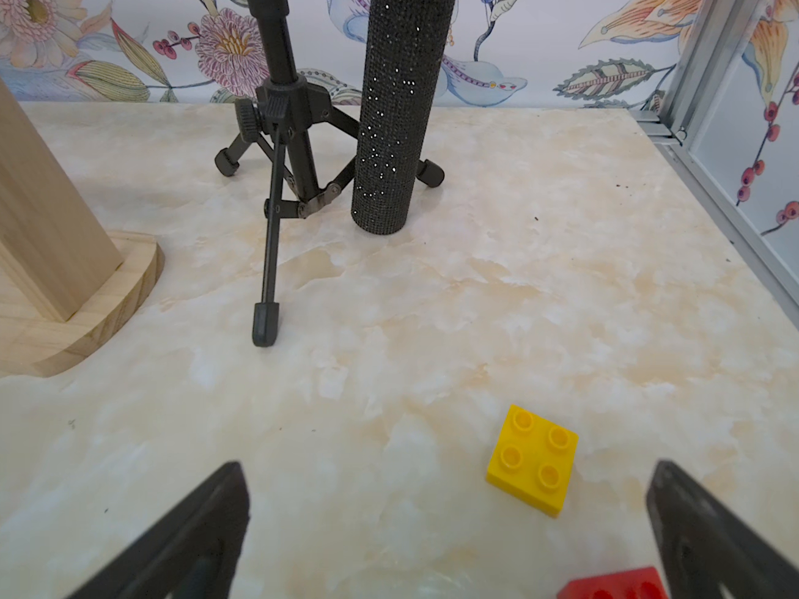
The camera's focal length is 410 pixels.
Q: What's the grasp width for the yellow brick?
A: 0.032 m
